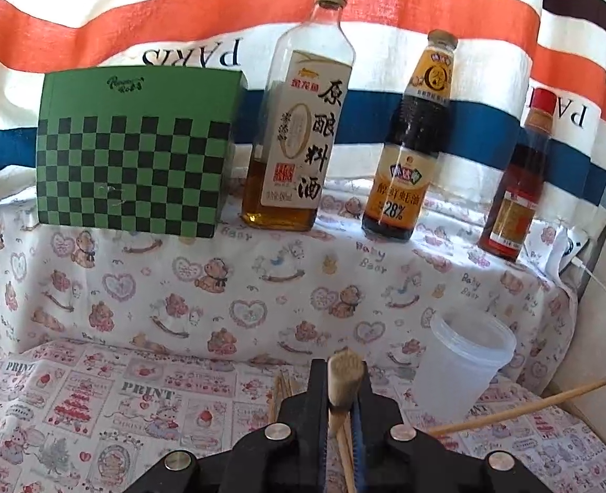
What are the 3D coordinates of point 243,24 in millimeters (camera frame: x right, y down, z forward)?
(-68, -237, 279)

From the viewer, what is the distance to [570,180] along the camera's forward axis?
0.319 metres

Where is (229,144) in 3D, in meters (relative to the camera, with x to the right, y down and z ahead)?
(-0.056, -0.078, 0.233)

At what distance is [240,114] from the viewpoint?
1.018ft

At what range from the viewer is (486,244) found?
38.9cm

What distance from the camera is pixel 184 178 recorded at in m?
0.227

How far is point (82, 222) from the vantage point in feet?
0.739

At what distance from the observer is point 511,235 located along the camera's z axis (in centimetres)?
36.1

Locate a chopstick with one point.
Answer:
[344,382]

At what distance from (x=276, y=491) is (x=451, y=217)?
1.463ft

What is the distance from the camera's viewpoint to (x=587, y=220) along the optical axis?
0.361m

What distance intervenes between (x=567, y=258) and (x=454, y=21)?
0.374m

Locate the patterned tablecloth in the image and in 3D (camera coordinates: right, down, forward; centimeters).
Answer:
[74, 424], at (-20.1, 14.0, 19.1)

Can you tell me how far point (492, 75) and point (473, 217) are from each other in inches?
9.75

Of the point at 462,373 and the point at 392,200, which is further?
the point at 392,200

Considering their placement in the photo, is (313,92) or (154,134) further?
(313,92)

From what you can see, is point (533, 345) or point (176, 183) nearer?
point (176, 183)

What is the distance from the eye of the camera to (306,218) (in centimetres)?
30.2

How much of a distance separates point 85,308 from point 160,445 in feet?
0.520
